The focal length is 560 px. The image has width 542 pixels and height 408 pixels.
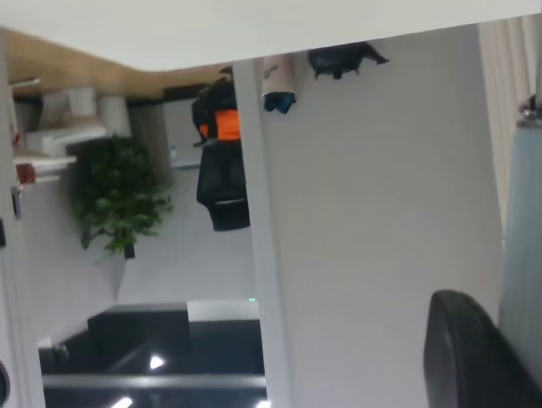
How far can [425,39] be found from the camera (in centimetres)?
134.6

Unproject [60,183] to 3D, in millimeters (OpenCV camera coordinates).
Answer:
(-1783, -178, 4772)

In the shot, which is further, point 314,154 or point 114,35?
point 314,154

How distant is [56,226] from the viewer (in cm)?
470.2

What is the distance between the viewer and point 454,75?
1.334 metres

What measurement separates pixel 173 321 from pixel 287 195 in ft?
12.831

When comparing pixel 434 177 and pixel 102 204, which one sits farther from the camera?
pixel 102 204

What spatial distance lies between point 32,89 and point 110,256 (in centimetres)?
166.8

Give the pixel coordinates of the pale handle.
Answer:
(532, 253)

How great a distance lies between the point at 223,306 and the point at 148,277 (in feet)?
2.709

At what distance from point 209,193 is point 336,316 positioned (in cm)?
210.6

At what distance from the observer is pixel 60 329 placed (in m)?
4.700

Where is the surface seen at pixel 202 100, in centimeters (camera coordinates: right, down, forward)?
(-41.4, -62.6, 339.2)

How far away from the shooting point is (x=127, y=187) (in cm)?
509.0

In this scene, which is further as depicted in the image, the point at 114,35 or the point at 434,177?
the point at 434,177

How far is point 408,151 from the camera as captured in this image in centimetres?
140.7

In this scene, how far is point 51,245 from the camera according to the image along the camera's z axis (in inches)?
182.29

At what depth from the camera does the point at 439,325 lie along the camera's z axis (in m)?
0.117
